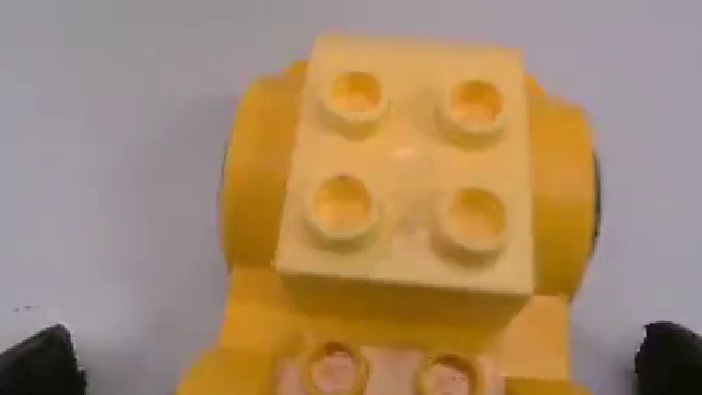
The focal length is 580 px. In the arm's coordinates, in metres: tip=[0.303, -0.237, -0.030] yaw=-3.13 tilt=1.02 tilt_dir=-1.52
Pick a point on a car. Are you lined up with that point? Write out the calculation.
Car: pixel (259, 188)
Where the gripper would land, going straight down: (360, 357)
Offset right in the picture ~ -0.014 m
Offset up in the picture ~ 0.019 m
Picture right, in the arm's axes = (cos(yaw), sin(yaw)) = (cos(-3.13), sin(-3.13)) = (-1.000, -0.012)
Picture up, in the arm's axes = (-sin(yaw), cos(yaw)) = (0.012, -1.000)
Move = offset right * picture right + offset up * picture up = -0.014 * (-1.000, -0.012) + 0.019 * (0.012, -1.000) = (0.014, -0.019) m
Goal = tip + move = (0.303, -0.237) + (0.014, -0.019) = (0.317, -0.256) m
Distance to move = sqrt(0.014**2 + (-0.019)**2) = 0.024 m
Lined up (within 0.02 m)? 0.024 >= 0.02, so no
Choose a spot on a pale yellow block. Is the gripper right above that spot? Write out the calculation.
Pale yellow block: pixel (409, 172)
Where the gripper would land, going straight down: (360, 357)
Offset right in the picture ~ 0.008 m
Offset up in the picture ~ 0.018 m
Picture right, in the arm's axes = (cos(yaw), sin(yaw)) = (cos(-3.13), sin(-3.13)) = (-1.000, -0.012)
Picture up, in the arm's axes = (-sin(yaw), cos(yaw)) = (0.012, -1.000)
Move = offset right * picture right + offset up * picture up = 0.008 * (-1.000, -0.012) + 0.018 * (0.012, -1.000) = (-0.008, -0.018) m
Goal = tip + move = (0.303, -0.237) + (-0.008, -0.018) = (0.295, -0.255) m
Distance to move = sqrt((-0.008)**2 + (-0.018)**2) = 0.01970 m
Lined up (within 0.02 m)? 0.01970 < 0.02, so yes
